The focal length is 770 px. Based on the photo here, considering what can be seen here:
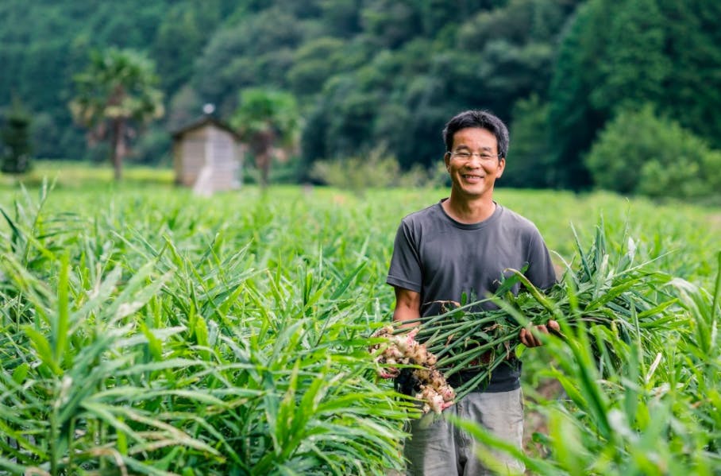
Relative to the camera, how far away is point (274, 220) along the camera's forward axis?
6.75 metres

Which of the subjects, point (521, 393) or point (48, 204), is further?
point (48, 204)

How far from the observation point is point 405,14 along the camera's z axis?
246ft

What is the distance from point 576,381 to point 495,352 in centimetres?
73

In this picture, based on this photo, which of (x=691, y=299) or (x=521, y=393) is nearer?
(x=691, y=299)

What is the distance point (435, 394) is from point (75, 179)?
178ft

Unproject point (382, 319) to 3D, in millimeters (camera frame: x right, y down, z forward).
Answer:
(99, 368, 3500)

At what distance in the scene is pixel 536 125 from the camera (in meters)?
54.2

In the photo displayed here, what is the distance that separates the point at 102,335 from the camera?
1.98 metres

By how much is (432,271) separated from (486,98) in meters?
56.5

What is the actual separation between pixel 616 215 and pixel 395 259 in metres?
7.93

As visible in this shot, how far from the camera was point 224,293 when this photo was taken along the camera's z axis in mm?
2852

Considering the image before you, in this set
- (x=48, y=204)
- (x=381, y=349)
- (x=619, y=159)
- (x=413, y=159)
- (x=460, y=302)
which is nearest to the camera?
(x=381, y=349)

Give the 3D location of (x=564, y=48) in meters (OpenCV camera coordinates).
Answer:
(13.91, -12.91, 52.34)

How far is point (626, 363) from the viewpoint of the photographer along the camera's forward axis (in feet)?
8.14

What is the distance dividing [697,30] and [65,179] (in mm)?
40790

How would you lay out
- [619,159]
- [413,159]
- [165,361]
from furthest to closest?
[413,159], [619,159], [165,361]

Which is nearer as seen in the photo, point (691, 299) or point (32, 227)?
point (691, 299)

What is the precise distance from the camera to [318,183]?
65.0 metres

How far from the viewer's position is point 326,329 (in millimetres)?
2641

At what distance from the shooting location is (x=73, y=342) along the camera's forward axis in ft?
7.79

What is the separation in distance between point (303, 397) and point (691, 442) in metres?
0.97

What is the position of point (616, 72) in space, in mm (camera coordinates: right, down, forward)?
(14861, -9585, 44656)
